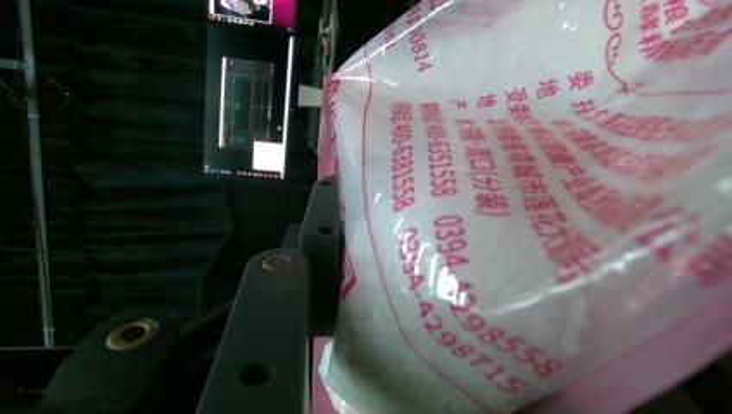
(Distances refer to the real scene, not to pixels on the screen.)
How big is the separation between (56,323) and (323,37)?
251.5 centimetres

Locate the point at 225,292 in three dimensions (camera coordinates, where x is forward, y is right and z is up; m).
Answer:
(1.751, -0.660, -0.398)

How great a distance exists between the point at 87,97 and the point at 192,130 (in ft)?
2.01

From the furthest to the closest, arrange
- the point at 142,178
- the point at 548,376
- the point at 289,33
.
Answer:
the point at 142,178, the point at 289,33, the point at 548,376

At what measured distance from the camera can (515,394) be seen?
6.2 centimetres

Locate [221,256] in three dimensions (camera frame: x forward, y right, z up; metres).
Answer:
(1.967, -0.759, -0.257)

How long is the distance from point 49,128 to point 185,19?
1.03 meters

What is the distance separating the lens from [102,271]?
238.7 cm

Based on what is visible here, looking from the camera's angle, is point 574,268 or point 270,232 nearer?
point 574,268

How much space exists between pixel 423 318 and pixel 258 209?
7.286 ft

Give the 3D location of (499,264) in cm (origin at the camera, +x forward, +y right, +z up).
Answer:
(6.6, 2.3, -1.0)

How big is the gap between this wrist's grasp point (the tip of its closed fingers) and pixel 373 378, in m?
0.05

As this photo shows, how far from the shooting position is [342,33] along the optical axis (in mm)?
1254

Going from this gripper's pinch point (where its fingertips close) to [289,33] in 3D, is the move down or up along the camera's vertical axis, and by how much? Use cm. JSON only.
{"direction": "up", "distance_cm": 89.3}

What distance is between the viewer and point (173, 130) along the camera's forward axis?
226.9 centimetres

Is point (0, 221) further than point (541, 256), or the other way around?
point (0, 221)

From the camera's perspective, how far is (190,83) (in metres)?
2.23

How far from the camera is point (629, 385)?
0.06m

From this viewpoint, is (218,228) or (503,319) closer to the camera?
(503,319)

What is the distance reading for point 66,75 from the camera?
2149 millimetres

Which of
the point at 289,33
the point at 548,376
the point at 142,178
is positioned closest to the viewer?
the point at 548,376

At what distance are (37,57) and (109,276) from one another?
134.4 cm

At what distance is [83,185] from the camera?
2.27 m

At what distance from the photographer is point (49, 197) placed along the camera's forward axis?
2.26 meters

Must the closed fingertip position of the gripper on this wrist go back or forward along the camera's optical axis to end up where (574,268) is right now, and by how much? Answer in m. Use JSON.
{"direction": "back", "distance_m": 0.049}

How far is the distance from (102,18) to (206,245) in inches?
56.54

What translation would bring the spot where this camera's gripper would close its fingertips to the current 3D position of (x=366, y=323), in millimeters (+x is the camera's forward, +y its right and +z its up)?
(-37, -10, -21)
